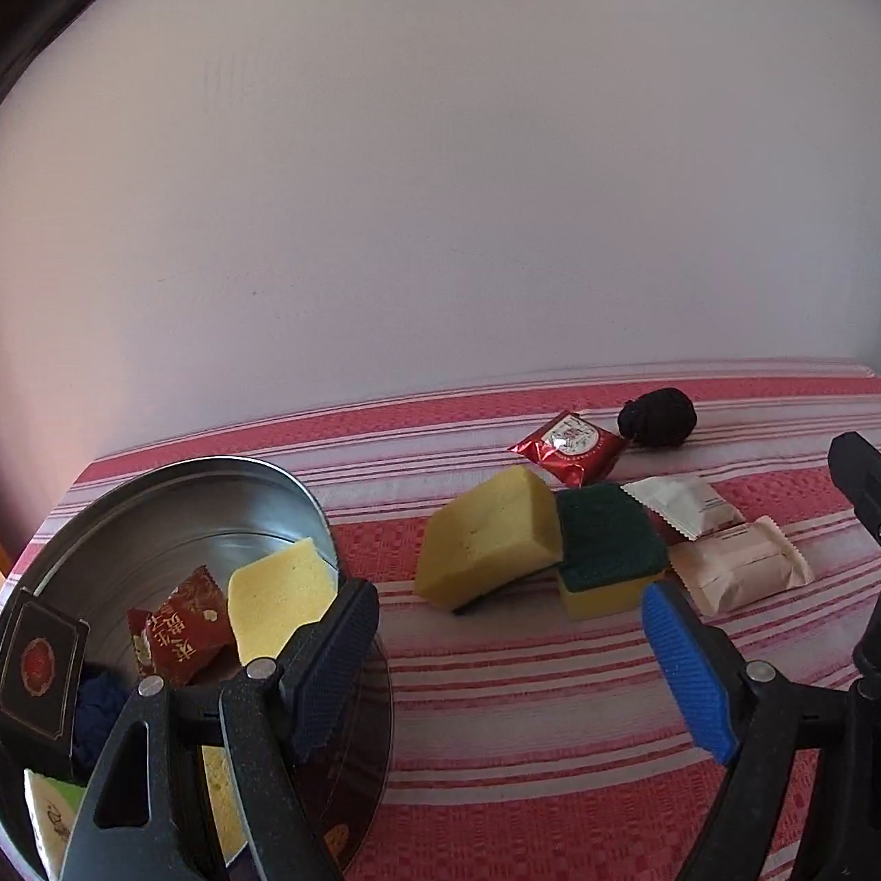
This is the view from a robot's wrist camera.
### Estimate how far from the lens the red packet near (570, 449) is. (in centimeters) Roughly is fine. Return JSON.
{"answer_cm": 26}

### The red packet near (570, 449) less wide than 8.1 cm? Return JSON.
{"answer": true}

